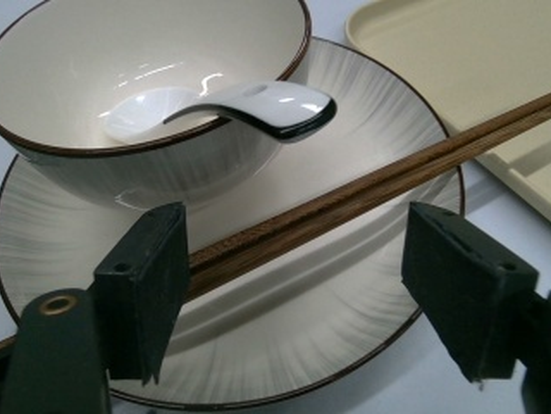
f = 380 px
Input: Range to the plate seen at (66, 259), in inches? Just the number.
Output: 5.8
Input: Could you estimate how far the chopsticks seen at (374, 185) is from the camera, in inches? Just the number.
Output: 5.2
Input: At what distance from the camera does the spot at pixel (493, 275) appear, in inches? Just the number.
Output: 2.6
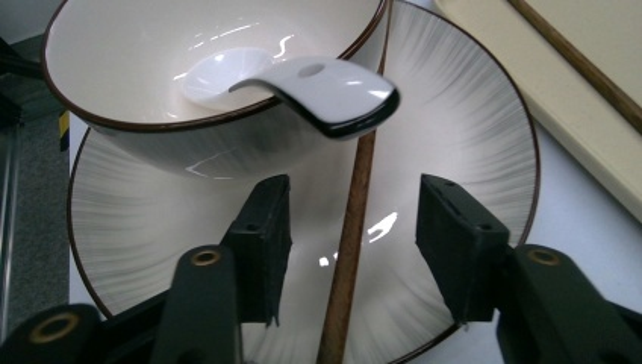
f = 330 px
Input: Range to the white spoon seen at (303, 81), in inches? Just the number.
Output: 2.7
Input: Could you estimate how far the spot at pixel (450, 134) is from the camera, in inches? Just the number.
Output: 5.8
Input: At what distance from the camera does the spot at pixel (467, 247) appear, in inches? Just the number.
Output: 2.8
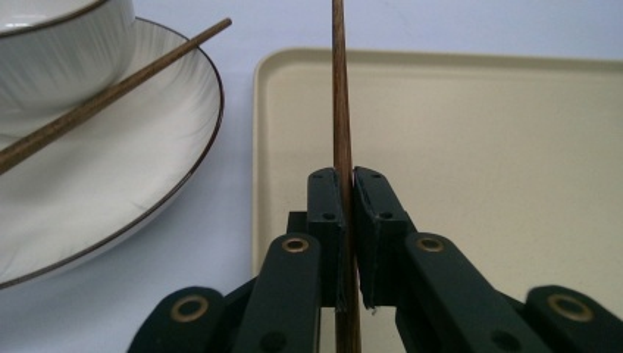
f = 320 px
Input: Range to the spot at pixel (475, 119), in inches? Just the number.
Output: 8.6
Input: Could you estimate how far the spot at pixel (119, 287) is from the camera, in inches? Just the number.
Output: 5.1
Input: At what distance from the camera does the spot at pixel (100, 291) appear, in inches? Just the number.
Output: 5.0
